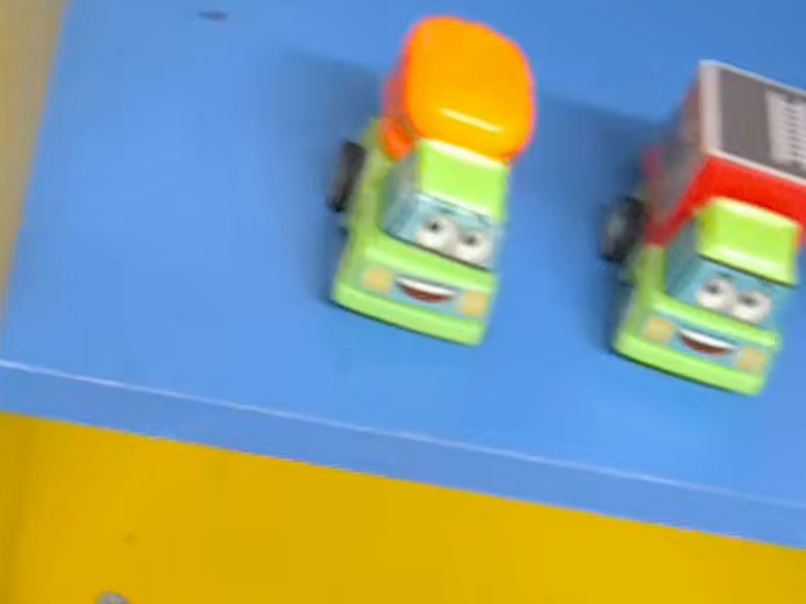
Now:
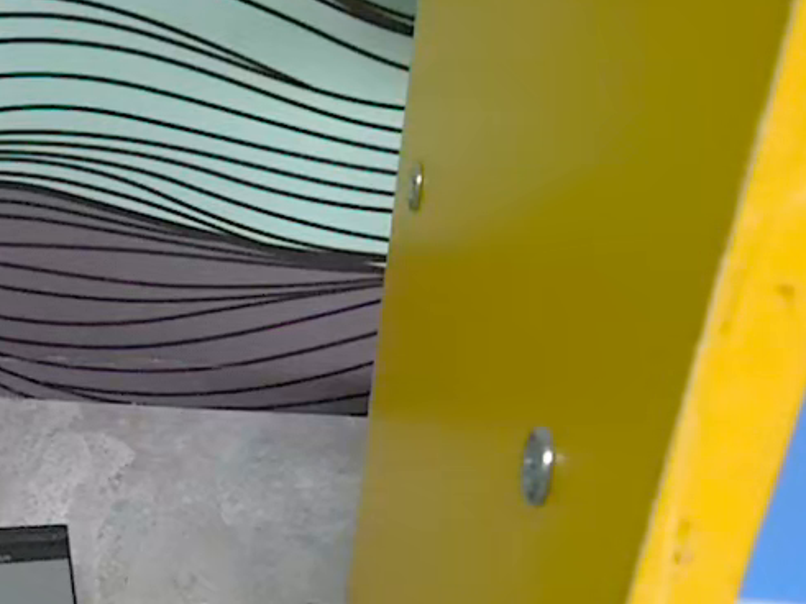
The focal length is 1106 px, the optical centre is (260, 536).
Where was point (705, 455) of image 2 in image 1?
out of view
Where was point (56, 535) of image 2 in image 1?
out of view
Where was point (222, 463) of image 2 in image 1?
out of view
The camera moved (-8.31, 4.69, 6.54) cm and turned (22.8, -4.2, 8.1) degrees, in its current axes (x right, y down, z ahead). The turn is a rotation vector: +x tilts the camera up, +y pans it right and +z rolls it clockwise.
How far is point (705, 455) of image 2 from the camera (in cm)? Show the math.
Same point in image 1: out of view, so can't triangulate
Depth by eye ≈ 11.2 cm
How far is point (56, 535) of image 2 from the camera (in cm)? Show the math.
Same point in image 1: out of view, so can't triangulate
Depth by eye ≈ 31.6 cm
